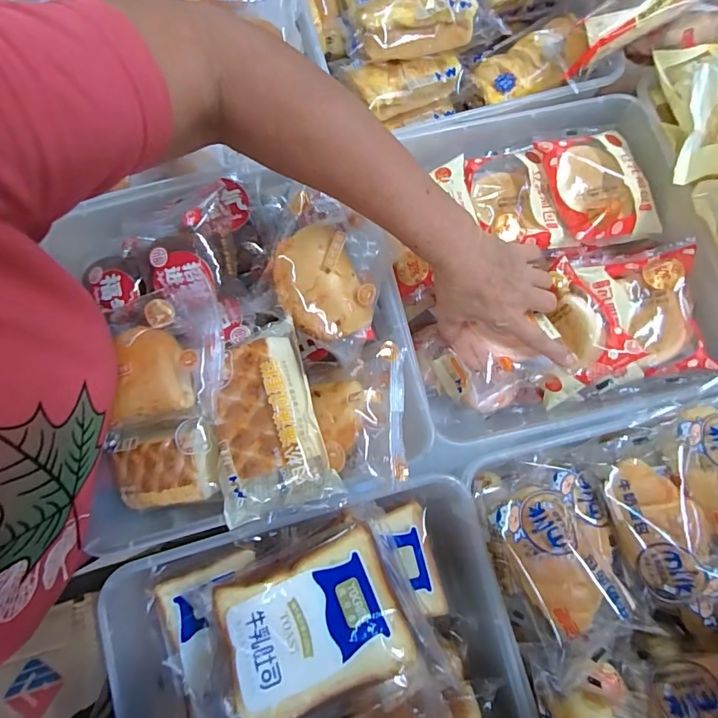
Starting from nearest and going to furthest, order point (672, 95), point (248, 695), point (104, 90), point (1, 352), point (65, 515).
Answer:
point (104, 90), point (1, 352), point (248, 695), point (65, 515), point (672, 95)

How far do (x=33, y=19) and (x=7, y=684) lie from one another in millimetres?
458

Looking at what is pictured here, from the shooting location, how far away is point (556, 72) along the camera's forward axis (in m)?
0.41

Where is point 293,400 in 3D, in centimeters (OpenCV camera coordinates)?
(-4.8, 2.9, 31.2)

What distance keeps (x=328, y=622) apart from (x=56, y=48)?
32.2 centimetres

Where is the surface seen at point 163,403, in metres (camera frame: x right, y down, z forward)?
(-0.145, 0.033, 0.319)

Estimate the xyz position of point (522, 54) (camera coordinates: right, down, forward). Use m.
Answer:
(0.155, -0.292, 0.419)

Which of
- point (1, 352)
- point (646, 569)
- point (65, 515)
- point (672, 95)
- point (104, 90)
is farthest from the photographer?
point (672, 95)

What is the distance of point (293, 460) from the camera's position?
0.30 metres

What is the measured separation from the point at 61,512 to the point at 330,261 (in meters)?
0.24

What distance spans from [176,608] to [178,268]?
0.814ft

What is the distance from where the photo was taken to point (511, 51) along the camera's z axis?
425 millimetres

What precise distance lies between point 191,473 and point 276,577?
0.333 feet

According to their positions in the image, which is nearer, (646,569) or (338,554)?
(338,554)

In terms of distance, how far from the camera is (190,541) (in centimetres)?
31.6

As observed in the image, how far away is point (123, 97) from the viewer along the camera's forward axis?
0.623 ft

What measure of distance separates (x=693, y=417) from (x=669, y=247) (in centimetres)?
15.0

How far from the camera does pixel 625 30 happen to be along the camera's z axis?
0.37 meters

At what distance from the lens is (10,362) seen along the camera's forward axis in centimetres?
21.5

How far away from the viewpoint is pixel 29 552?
9.62 inches

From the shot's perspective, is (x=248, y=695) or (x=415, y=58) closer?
(x=248, y=695)

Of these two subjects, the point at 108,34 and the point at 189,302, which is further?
the point at 189,302

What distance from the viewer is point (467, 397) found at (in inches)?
16.80
